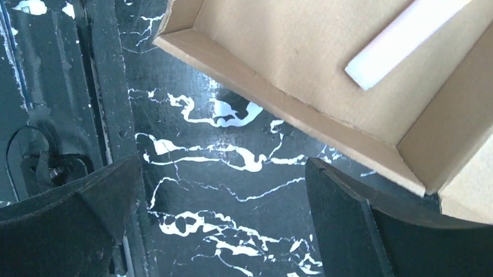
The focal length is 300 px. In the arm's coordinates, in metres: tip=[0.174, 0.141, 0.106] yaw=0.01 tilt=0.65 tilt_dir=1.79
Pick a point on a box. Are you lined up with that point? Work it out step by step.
Box: at (433, 128)
Spot straight below the gripper: (242, 122)
Error right in the picture: about 0.131 m
Error up in the picture: about 0.006 m
Picture right, in the arm's axes = (cos(yaw), sin(yaw)) = (cos(0.01), sin(0.01)) = (1.000, 0.010)
Picture up, in the arm's axes = (-sin(yaw), cos(yaw)) = (-0.010, 1.000)
Move = error right * picture right + error up * picture up = 0.131 * (1.000, 0.010) + 0.006 * (-0.010, 1.000) = (0.131, 0.007) m
Goal = tip + move = (0.174, 0.141) + (0.131, 0.007) = (0.305, 0.148) m
Length of the move = sqrt(0.131^2 + 0.007^2) = 0.131 m
Lined up (within 0.02 m)? 0.131 >= 0.02, so no
